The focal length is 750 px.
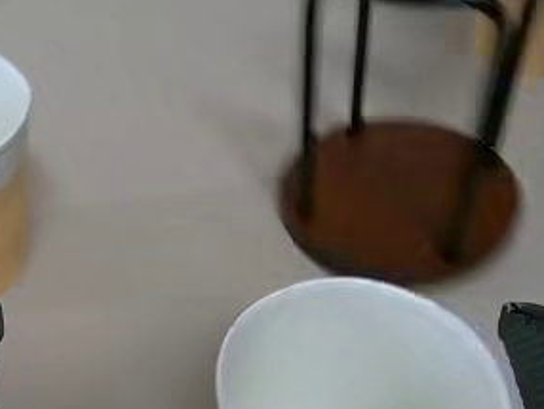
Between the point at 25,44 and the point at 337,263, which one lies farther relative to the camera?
the point at 25,44

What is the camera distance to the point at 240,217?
0.342 metres

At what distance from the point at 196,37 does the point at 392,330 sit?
0.875 ft

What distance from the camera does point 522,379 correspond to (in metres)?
0.104

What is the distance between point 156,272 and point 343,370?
0.111m

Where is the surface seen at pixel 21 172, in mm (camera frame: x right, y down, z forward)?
(-90, -12, 264)

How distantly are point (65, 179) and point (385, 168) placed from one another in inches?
5.89

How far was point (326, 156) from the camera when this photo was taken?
14.43 inches

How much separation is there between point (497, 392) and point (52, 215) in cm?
21.0

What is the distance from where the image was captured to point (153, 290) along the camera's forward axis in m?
0.308

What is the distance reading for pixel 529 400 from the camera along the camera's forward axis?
10.1cm

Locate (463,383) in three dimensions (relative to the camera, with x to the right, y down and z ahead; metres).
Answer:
(0.051, 0.048, 0.206)

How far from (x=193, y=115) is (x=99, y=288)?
12.0cm

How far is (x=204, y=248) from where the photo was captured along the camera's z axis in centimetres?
32.7

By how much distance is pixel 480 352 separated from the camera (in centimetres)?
20.1

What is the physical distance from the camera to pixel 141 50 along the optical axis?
16.65 inches

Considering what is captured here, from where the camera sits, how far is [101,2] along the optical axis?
454mm

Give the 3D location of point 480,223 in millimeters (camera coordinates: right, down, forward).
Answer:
(89, 9, 338)

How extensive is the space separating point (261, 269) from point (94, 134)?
0.378 ft
